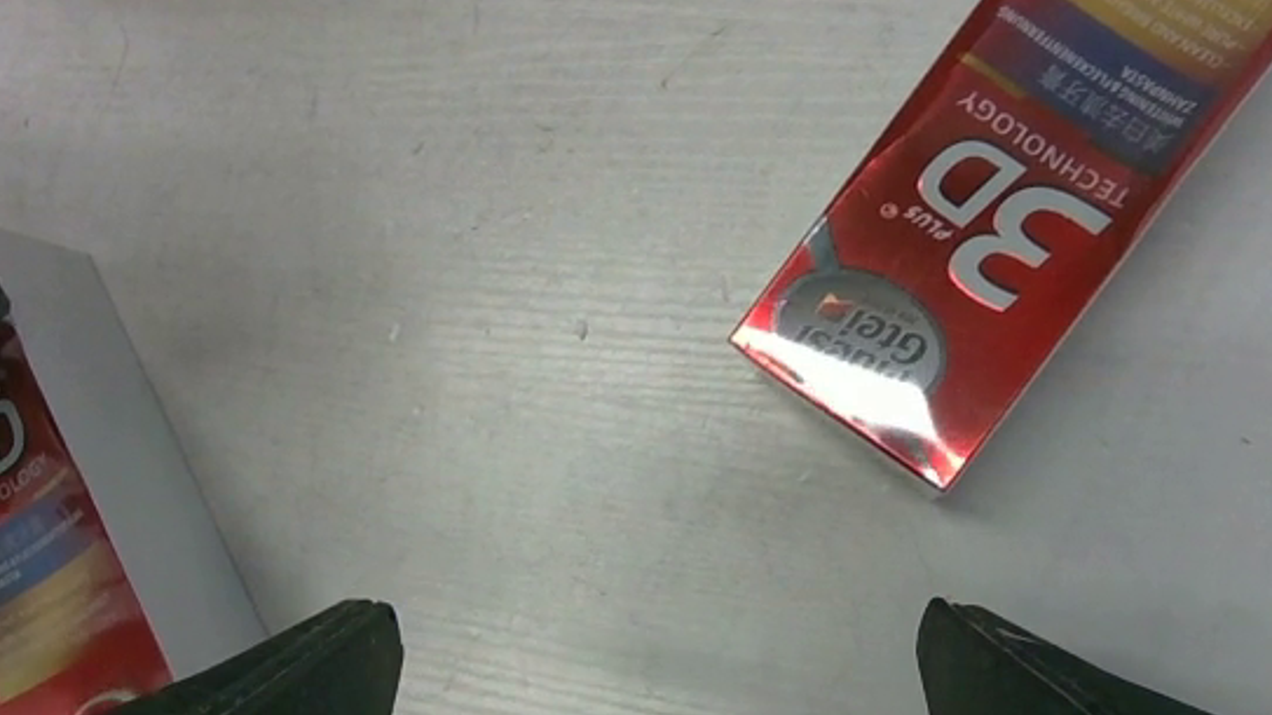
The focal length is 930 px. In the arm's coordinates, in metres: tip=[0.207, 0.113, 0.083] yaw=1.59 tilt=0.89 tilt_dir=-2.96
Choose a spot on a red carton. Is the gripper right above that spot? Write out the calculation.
Red carton: pixel (1116, 48)
Spot straight below the gripper: (716, 568)
Error right in the picture ≈ 0.085 m
Error up in the picture ≈ 0.107 m
Picture right, in the arm's axes = (cos(yaw), sin(yaw)) = (cos(1.59), sin(1.59)) = (-0.019, 1.000)
Picture up, in the arm's axes = (-sin(yaw), cos(yaw)) = (-1.000, -0.019)
Move = error right · picture right + error up · picture up = 0.085 · (-0.019, 1.000) + 0.107 · (-1.000, -0.019) = (-0.109, 0.083) m
Target = tip + move = (0.207, 0.113) + (-0.109, 0.083) = (0.098, 0.196) m
Length of the move = √((-0.109)² + 0.083²) = 0.137 m
Lined up (within 0.02 m)? 0.137 ≥ 0.02, so no
